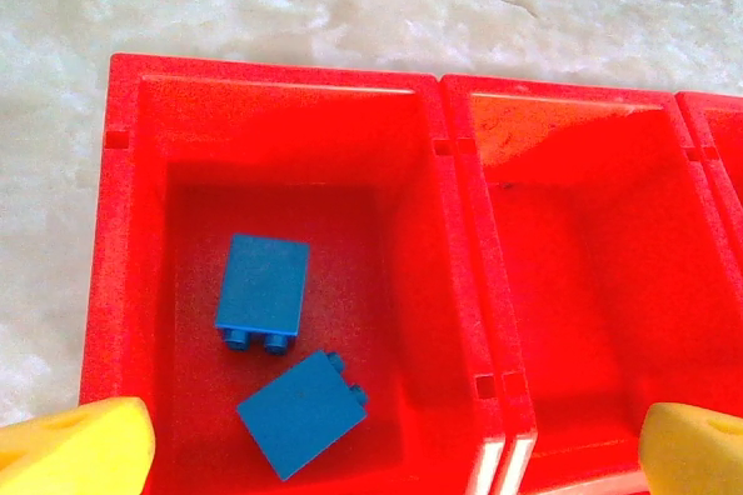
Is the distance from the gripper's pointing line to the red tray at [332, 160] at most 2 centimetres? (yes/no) No.
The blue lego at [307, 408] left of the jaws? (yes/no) Yes.
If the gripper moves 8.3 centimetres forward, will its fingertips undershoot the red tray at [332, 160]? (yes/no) Yes.
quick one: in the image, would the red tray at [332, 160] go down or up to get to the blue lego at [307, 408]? Down.
